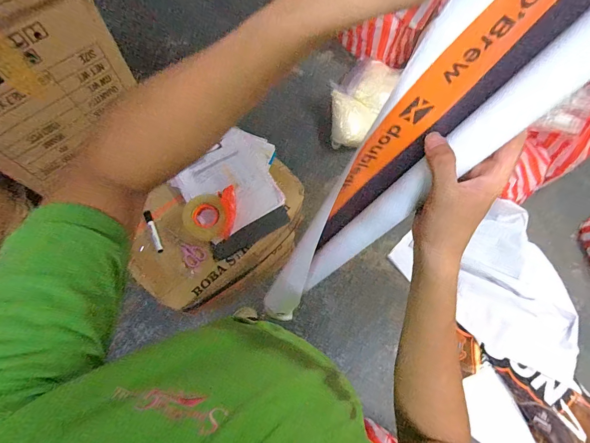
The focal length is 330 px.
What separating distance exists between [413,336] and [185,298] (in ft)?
2.367

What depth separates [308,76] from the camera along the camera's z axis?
103.2 centimetres

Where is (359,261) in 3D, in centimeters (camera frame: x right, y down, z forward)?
(29.3, 18.4, 152.1)

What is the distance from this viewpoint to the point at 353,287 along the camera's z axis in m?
1.531

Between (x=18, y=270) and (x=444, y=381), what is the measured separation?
1.286 ft

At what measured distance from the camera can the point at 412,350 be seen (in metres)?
0.374

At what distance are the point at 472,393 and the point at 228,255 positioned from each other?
1270 millimetres

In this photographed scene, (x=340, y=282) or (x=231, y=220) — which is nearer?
(x=231, y=220)

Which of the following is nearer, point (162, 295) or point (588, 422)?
point (162, 295)

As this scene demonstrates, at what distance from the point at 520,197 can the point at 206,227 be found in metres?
1.403

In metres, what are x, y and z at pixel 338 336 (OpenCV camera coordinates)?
(0.201, 0.527, 1.531)

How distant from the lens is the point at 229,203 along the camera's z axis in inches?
38.71

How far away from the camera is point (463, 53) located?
0.774 feet

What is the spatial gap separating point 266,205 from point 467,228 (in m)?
0.762

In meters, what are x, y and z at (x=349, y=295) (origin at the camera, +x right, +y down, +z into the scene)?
(0.250, 0.342, 1.536)

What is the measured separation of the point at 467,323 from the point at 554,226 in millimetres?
759

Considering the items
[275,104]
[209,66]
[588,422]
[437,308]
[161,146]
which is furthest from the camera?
[588,422]

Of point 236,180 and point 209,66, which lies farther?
point 236,180

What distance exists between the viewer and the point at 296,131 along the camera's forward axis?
1.120 meters

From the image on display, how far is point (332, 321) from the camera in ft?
5.076

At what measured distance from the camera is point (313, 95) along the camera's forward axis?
1.067m

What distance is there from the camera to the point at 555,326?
54.90 inches

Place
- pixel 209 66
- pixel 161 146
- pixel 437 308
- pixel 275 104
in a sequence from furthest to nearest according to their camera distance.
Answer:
pixel 275 104 → pixel 437 308 → pixel 161 146 → pixel 209 66
